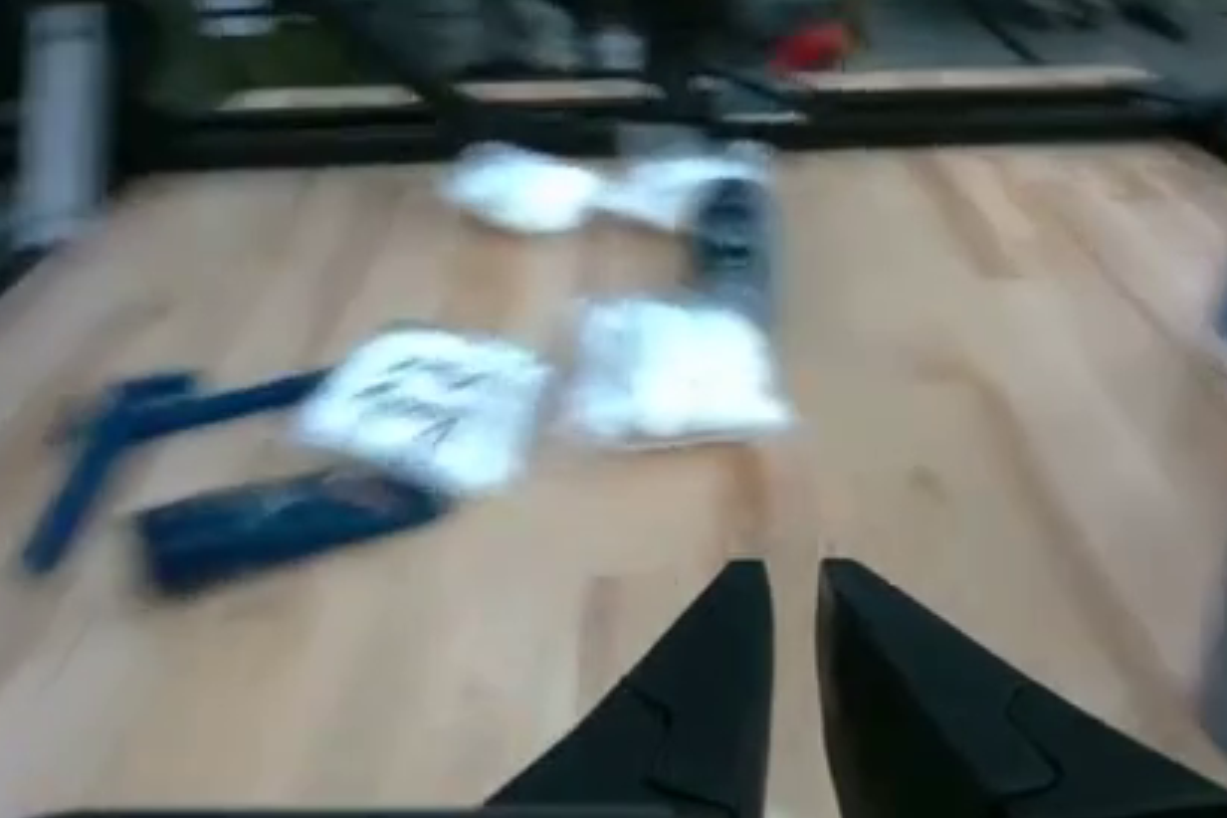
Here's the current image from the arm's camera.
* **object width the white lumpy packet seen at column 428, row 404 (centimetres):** 8
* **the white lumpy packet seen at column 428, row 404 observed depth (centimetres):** 38
